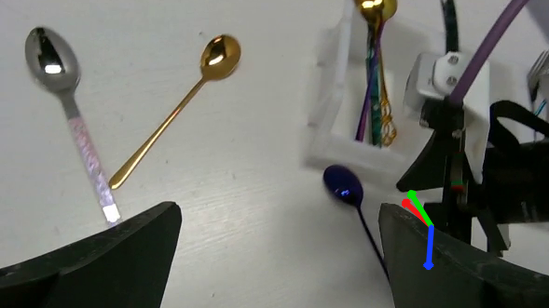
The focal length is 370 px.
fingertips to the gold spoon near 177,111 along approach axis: 21.0 centimetres.
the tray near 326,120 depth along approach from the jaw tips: 19.2 centimetres.
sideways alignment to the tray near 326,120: 4.0 centimetres to the right.
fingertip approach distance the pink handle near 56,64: 21.3 centimetres.
